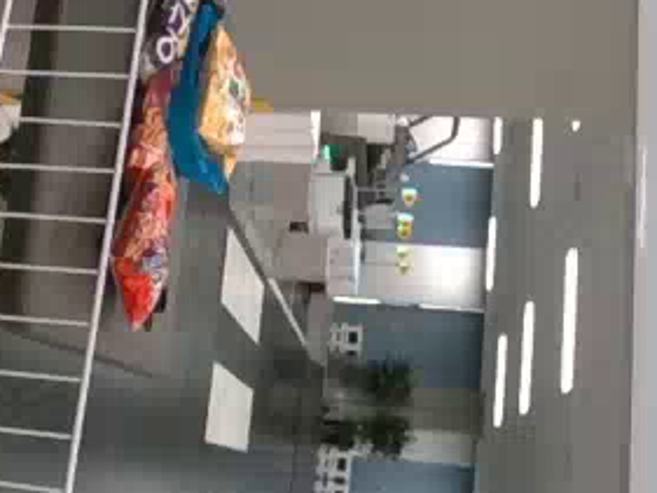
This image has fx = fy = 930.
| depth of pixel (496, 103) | 2.3 meters. |
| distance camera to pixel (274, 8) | 1.9 meters. |
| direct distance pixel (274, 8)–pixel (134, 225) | 0.8 meters. |
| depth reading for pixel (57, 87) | 1.1 meters. |
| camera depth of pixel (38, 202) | 1.1 meters. |
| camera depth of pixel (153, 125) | 1.4 meters. |
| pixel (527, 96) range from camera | 2.2 meters. |
